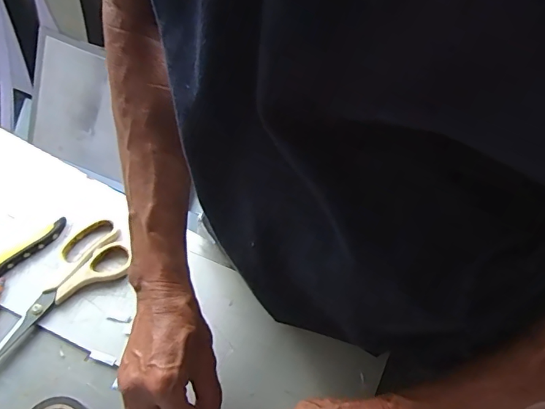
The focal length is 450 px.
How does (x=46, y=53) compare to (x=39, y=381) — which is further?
(x=46, y=53)

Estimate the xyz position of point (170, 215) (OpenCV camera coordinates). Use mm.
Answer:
(-84, 10, 375)

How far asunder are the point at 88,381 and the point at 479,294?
1.175 ft

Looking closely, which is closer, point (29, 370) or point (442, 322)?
point (442, 322)

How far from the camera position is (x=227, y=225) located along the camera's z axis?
1.094ft

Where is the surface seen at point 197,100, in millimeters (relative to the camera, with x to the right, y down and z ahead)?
(-46, -64, 286)

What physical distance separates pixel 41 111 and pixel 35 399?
125.5cm

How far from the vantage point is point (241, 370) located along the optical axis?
0.423m

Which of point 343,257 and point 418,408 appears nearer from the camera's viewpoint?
point 343,257

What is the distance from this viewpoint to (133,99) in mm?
369

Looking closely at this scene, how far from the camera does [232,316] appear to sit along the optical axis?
456 mm

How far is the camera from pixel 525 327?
1.004ft

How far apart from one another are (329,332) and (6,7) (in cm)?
161.3

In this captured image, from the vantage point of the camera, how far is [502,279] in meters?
0.275

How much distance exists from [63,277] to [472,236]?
402 mm

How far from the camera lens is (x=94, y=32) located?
4.501ft

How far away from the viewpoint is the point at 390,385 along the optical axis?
16.38 inches

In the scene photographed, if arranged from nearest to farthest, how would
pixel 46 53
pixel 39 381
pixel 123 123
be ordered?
pixel 123 123 → pixel 39 381 → pixel 46 53

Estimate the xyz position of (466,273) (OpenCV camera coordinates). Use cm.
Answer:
(11.7, 4.2, 26.7)

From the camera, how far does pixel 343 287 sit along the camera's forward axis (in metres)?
0.289

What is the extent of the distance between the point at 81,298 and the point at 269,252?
249mm

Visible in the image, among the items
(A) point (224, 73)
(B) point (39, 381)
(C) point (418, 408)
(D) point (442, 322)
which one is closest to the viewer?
(A) point (224, 73)

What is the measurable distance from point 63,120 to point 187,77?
1379mm
